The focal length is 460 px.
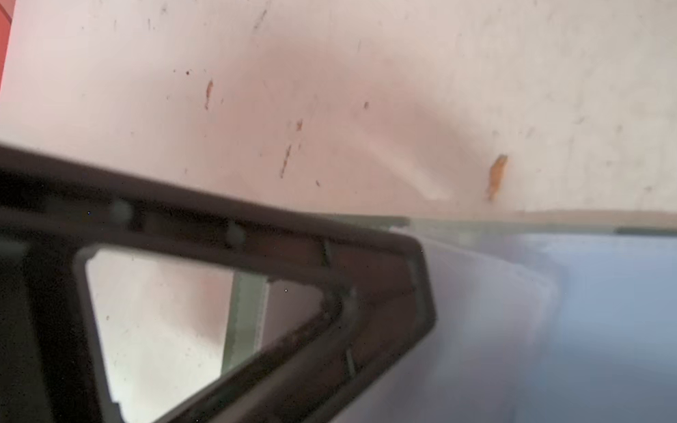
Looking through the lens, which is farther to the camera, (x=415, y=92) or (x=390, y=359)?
(x=415, y=92)

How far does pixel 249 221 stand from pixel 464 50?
0.076m

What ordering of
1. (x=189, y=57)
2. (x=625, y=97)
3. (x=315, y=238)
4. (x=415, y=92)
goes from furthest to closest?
(x=189, y=57) → (x=415, y=92) → (x=625, y=97) → (x=315, y=238)

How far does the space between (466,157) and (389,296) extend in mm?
49

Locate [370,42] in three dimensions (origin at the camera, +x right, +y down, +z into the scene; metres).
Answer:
(0.009, -0.044, 0.134)

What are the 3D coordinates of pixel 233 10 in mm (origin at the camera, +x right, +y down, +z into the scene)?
(-41, -71, 181)

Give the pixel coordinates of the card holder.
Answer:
[246, 329]

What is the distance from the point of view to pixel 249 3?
0.175 metres

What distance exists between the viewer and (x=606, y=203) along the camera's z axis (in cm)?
8.9

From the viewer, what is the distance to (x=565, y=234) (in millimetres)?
92

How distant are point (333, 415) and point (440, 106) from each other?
77mm

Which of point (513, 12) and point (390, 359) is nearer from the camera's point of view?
point (390, 359)

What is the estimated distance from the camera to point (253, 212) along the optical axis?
6.3 cm

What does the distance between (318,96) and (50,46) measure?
0.898 ft

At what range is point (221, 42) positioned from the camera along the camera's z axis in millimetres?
182

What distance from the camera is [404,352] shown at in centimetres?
7.2

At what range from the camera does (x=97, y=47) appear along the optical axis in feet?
0.871

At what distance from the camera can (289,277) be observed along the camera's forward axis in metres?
0.065
